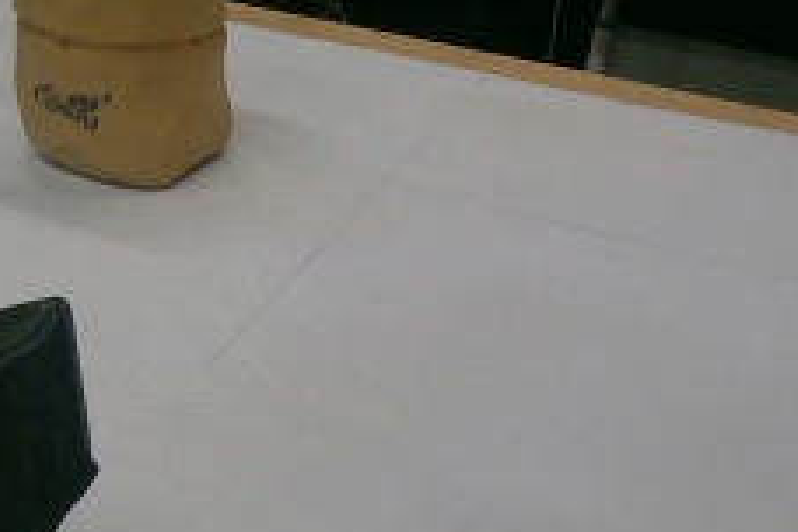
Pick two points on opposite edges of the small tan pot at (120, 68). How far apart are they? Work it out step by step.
Physical size ≈ 7.6 cm
Edge pixels: (19, 66), (222, 66)
Apparent size = 222 - 19 = 203 px
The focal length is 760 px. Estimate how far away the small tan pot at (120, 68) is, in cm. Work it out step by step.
Depth = focal length * physical size / apparent size = 760 * 7.6 / 203 = 28.5 cm
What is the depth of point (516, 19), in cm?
168.7
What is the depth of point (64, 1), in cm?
26.4
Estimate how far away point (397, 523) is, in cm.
18.2
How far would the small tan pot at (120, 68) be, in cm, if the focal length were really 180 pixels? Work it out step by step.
Depth = focal length * physical size / apparent size = 180 * 7.6 / 203 = 6.7 cm
